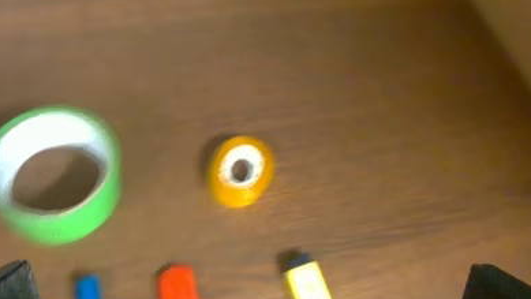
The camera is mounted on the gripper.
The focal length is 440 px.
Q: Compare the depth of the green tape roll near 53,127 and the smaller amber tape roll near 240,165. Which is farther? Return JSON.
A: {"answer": "smaller amber tape roll"}
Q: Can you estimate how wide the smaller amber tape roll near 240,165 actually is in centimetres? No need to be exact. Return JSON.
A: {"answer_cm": 6}
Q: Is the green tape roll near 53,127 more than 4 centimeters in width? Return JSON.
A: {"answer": true}
